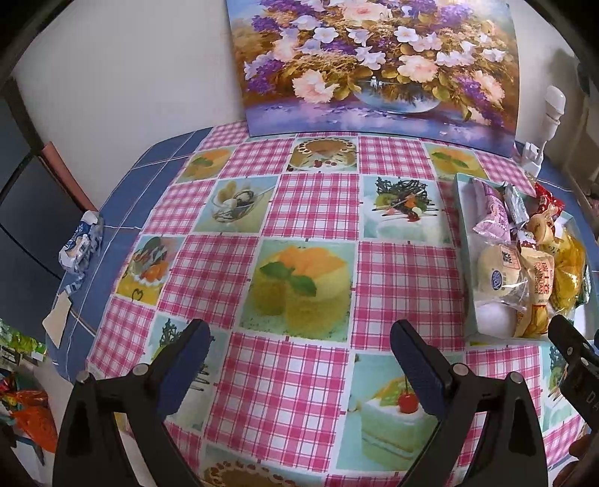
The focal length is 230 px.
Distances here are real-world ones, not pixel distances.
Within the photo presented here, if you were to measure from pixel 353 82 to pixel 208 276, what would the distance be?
40.6 cm

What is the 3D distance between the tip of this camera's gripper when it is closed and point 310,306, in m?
0.100

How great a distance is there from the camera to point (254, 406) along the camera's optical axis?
17.9 centimetres

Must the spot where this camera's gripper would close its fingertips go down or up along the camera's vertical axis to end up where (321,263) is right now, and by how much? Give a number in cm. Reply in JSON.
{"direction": "up", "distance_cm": 2.8}

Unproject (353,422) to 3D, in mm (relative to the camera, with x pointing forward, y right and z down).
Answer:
(158, 48, 144)

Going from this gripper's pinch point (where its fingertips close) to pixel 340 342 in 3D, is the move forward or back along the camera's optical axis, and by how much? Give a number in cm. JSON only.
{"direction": "forward", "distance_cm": 7.2}

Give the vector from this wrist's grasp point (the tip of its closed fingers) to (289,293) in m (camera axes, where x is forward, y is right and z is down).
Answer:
(0.110, -0.009, 0.004)

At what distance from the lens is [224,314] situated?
0.239 m

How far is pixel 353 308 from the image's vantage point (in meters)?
0.219

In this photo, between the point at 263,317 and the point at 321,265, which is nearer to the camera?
the point at 263,317

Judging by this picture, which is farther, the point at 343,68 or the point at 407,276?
the point at 343,68

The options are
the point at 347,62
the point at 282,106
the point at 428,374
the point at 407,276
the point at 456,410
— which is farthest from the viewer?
the point at 282,106

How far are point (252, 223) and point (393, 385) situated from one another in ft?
0.837

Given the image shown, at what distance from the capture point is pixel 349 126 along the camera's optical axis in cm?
38.5

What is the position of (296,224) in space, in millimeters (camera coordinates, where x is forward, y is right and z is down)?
(290, -3, -42)

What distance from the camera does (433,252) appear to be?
23.3 centimetres

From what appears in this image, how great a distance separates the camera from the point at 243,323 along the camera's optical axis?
230 mm

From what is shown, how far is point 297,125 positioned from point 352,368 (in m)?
0.432

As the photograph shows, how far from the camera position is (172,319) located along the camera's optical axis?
24.6 centimetres

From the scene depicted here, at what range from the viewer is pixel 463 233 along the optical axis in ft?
0.704

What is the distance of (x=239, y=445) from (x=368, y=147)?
1.495 feet

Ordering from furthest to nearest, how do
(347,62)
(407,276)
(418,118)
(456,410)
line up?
(418,118), (347,62), (407,276), (456,410)

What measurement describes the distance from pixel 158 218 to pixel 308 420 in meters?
0.390

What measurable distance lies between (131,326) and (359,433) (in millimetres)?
308

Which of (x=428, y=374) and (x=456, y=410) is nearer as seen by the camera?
(x=456, y=410)

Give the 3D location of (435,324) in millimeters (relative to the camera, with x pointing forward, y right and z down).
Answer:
(192, 136, 67)

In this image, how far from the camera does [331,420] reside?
162 mm
